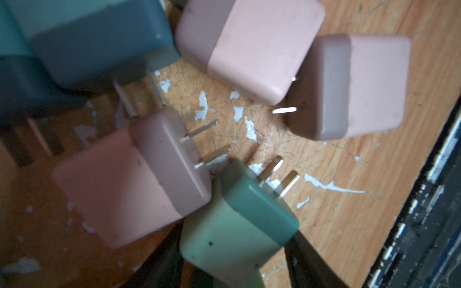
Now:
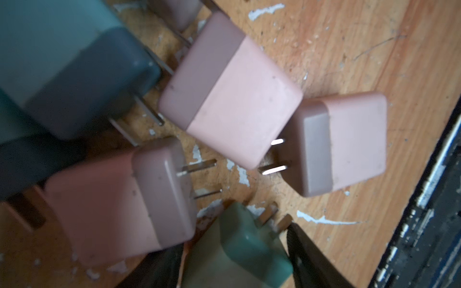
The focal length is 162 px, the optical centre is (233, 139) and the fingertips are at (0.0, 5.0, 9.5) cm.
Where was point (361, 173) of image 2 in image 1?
[378, 120]
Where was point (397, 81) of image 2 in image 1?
[414, 39]
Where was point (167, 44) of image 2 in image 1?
out of view
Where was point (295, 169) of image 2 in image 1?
[308, 110]
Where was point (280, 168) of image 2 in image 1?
[292, 109]
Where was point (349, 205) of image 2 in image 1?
[359, 172]
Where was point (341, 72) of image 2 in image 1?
[356, 24]
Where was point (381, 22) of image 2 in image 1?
out of view
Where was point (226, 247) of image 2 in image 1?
[227, 197]
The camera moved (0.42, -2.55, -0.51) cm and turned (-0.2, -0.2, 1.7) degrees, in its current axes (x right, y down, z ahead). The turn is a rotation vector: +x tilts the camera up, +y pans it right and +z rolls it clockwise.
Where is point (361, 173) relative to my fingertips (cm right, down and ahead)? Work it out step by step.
In image 1: (378, 120)
Lens distortion: small
With the camera's turn undone = (378, 120) rotated by (0.2, 0.2, -1.7) degrees = (378, 115)
Parallax in y = 115 - 173 = -58 px
Pixels from centre = 115 - 139 = -24 px
Depth = (focal length * move down - pixels from centre * move ahead) / parallax = (162 * (-2.55) - (-24) * (-0.51)) / (-58) = (-413.1 - 12.24) / (-58) = -425.34 / (-58) = 7.3 cm
Right of the camera = (x - centre x) * depth / focal length = (361 - 233) * 7.3 / 162 = 5.8 cm
Down from the camera = (y - centre y) * depth / focal length = (173 - 139) * 7.3 / 162 = 1.5 cm
Offset = (right, down, depth) - fingertips = (5.8, 1.5, 7.3) - (0.0, 5.0, 9.5) = (5.8, -3.5, -2.2) cm
Would the fingertips close on that exact spot? no
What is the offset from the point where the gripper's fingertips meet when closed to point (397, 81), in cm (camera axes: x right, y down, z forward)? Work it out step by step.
In image 1: (414, 39)
Lens distortion: small
With the camera's turn undone = (414, 39) rotated by (0.2, 0.2, -1.7) degrees = (413, 32)
Parallax in y = 32 - 81 = -49 px
Pixels from centre = 32 - 139 = -107 px
Depth = (focal length * move down - pixels from centre * move ahead) / parallax = (162 * (-2.55) - (-107) * (-0.51)) / (-49) = (-413.1 - 54.57) / (-49) = -467.67 / (-49) = 9.5 cm
Right of the camera ~ 9.7 cm
Down from the camera ~ -3.2 cm
Offset = (right, down, depth) - fingertips = (9.7, -3.2, 9.5) - (0.0, 5.0, 9.5) = (9.7, -8.2, 0.0) cm
Would the fingertips close on that exact spot? no
